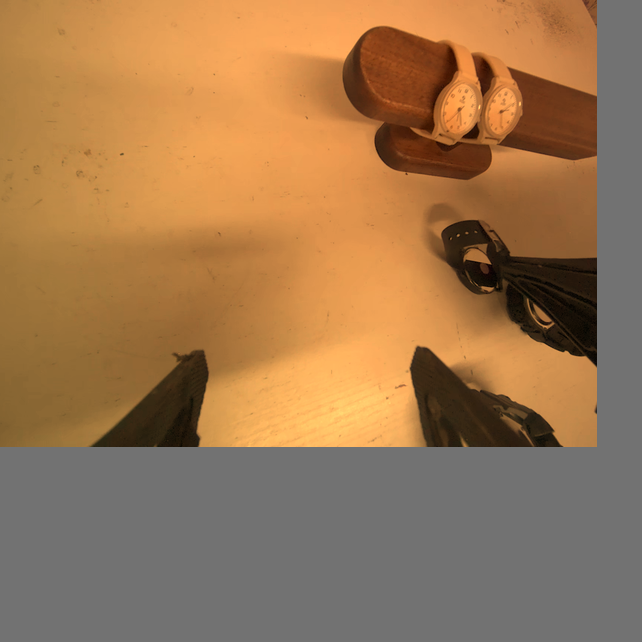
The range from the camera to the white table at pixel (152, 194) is one hundred seventy-six millimetres.
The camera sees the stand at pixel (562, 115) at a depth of one hundred eighty-nine millimetres.
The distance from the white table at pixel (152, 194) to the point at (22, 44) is one hundred thirty millimetres.
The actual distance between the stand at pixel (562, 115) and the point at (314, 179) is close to two hundred three millimetres.
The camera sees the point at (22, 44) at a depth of one hundred seventy-nine millimetres.
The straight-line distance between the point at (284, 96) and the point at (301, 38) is seventy-two millimetres.
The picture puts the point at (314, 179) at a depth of two hundred eleven millimetres.
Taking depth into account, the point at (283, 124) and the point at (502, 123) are one hundred sixty-one millimetres apart.
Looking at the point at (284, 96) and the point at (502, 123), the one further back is the point at (284, 96).
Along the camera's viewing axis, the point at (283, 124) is two hundred sixteen millimetres out.
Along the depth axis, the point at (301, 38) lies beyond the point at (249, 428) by ninety millimetres.
